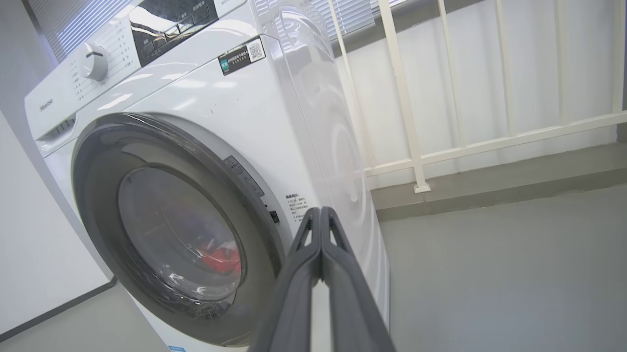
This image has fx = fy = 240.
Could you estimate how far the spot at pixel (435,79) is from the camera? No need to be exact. ~109 centimeters
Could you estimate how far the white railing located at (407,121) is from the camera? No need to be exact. ~114 centimeters
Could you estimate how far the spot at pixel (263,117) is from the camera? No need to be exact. ~32 centimeters
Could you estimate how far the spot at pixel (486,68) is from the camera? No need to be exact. ~100 centimeters
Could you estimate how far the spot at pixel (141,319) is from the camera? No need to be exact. ~109 centimeters
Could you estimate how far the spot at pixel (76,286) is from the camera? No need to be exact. ~148 centimeters
